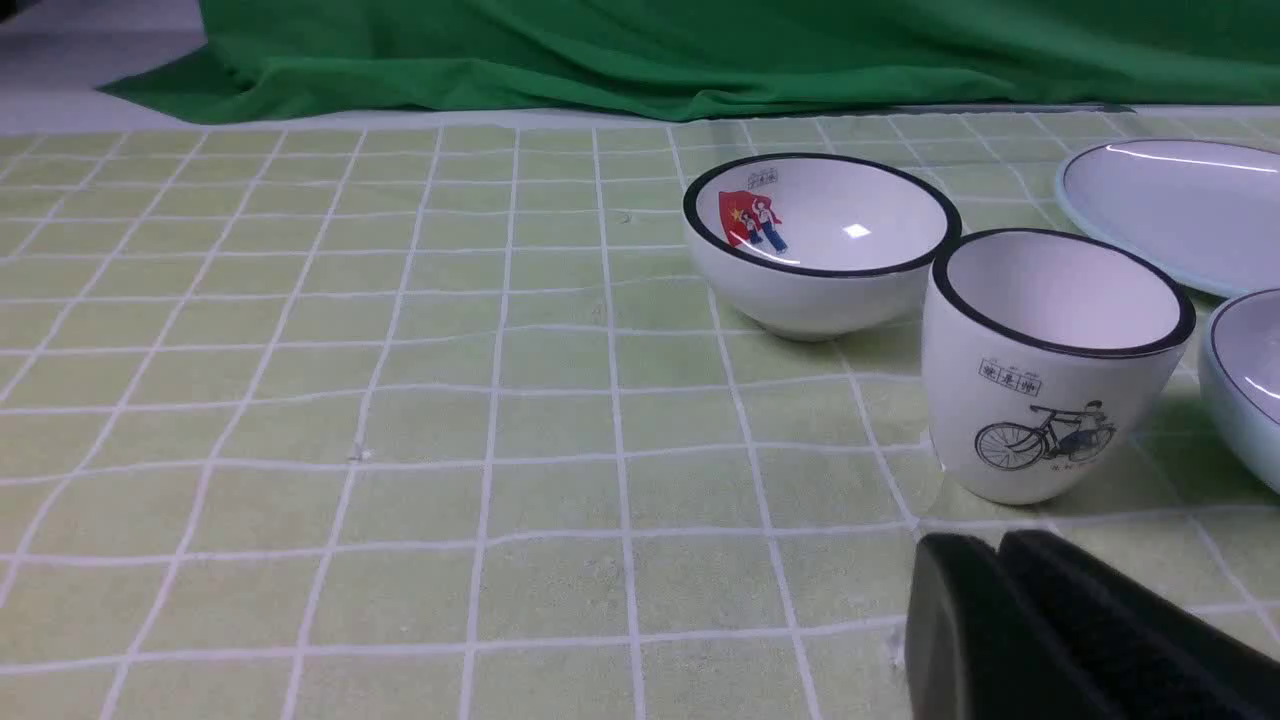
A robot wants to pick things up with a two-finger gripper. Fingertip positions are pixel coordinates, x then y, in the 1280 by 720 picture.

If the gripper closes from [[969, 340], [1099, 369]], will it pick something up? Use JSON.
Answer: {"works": false, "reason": "too_narrow"}

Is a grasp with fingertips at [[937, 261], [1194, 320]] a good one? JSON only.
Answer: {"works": false, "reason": "slips"}

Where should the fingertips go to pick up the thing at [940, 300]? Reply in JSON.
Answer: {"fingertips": [[894, 327], [1188, 409]]}

